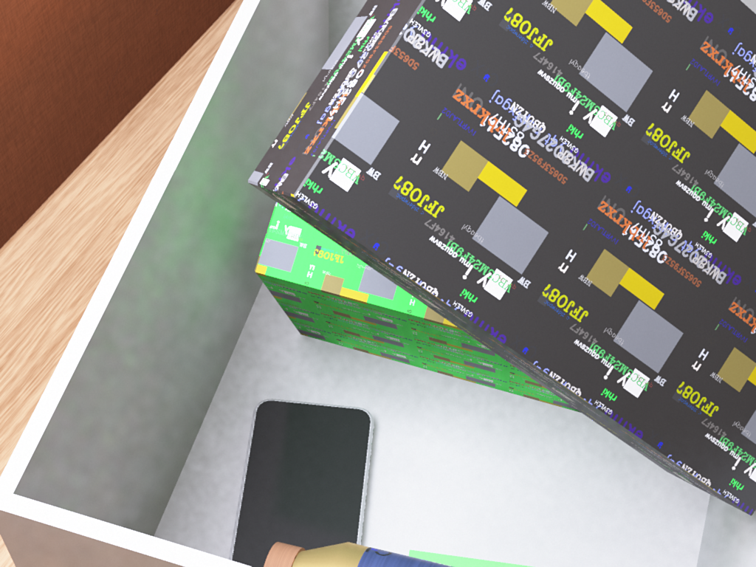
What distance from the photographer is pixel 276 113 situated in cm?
77.5

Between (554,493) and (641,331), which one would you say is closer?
(641,331)

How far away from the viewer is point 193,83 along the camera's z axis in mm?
945

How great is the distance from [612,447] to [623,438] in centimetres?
20.9

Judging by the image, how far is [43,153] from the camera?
1.005 meters

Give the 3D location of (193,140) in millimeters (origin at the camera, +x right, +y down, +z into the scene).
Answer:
(-84, -65, 639)

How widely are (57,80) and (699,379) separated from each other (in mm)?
585

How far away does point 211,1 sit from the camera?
3.690ft

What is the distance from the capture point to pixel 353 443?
2.571 feet

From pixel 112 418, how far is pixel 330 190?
8.04 inches

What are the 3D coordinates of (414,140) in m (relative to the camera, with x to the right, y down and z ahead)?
(0.013, -0.050, 0.490)

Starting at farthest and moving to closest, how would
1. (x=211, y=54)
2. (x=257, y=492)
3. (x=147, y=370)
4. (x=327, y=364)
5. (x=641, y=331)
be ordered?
(x=211, y=54)
(x=327, y=364)
(x=257, y=492)
(x=147, y=370)
(x=641, y=331)

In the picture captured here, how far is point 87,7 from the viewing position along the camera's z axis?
0.969 m

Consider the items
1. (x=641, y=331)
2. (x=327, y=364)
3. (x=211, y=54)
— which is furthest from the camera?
(x=211, y=54)

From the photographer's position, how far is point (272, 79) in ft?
2.449

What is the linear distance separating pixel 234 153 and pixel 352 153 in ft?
0.787

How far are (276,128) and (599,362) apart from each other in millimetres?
315

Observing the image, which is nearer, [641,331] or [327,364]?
[641,331]

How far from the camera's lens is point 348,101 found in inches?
19.18

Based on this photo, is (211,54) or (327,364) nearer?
(327,364)

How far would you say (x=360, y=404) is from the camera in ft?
2.648

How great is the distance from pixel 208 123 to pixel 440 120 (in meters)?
0.193

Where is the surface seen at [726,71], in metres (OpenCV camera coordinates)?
(0.131, -0.080, 0.527)
